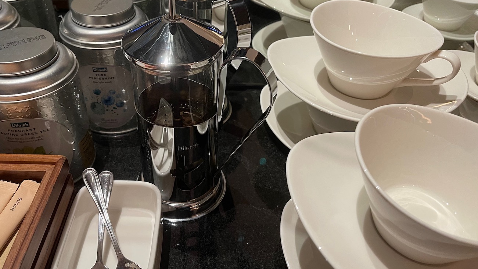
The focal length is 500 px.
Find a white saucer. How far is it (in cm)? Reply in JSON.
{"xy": [327, 99], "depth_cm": 38.9}
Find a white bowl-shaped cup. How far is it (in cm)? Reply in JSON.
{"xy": [376, 47], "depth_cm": 42.1}
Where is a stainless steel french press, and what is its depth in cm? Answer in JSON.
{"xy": [186, 97], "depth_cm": 36.9}
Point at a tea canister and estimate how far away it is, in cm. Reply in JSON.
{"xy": [31, 97], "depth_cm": 35.2}
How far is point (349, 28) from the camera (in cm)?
42.4
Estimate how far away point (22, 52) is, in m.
0.357
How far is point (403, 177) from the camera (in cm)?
34.2
